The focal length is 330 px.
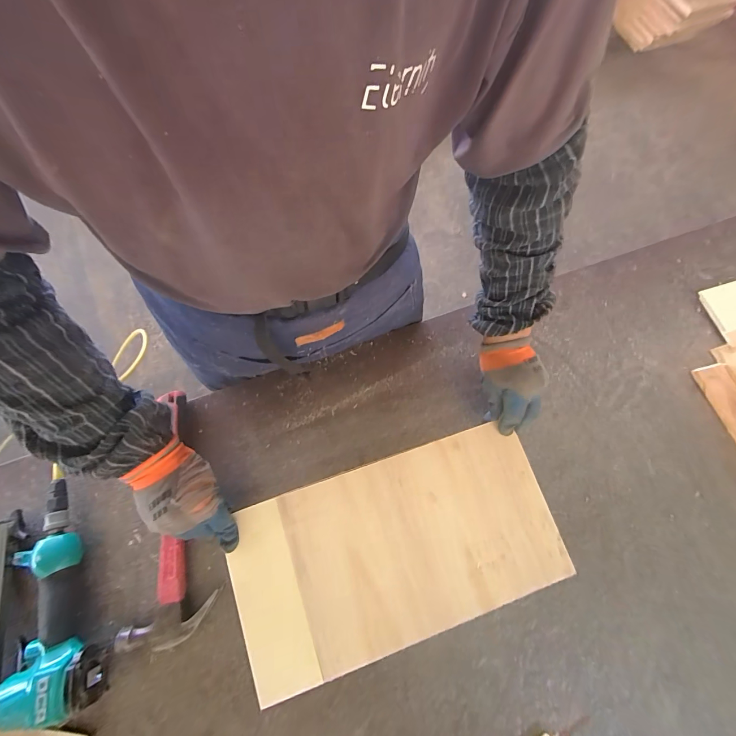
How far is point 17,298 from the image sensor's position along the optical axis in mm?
281

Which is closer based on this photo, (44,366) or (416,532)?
(44,366)

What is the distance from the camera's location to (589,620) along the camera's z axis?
45.8 cm

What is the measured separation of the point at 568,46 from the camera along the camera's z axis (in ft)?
0.799

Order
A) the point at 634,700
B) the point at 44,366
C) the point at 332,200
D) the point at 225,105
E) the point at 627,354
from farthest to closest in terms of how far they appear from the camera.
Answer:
the point at 627,354
the point at 634,700
the point at 44,366
the point at 332,200
the point at 225,105

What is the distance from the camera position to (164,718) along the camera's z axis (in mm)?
418

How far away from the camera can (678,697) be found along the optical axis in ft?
1.451

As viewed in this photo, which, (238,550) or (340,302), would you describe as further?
(238,550)

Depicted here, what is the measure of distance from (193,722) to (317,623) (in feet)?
0.628

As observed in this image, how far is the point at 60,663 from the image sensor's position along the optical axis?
386 millimetres

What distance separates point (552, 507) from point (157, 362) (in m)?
1.383

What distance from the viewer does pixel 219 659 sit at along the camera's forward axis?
43.4cm

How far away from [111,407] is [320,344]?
0.235 meters

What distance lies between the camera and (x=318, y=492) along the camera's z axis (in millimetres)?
466

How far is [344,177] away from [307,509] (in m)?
0.405

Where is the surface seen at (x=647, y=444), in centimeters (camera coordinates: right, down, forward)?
(44.4, 12.1, 53.1)

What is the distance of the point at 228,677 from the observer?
0.430 meters

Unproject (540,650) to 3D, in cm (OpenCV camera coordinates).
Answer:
(23.3, 38.1, 45.1)

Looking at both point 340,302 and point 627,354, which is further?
point 627,354

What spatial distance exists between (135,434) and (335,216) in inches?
12.17

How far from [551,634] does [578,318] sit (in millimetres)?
490

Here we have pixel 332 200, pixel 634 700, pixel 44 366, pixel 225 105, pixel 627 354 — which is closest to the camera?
pixel 225 105

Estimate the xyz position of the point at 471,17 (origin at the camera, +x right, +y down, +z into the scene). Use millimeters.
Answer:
(62, -208, 199)
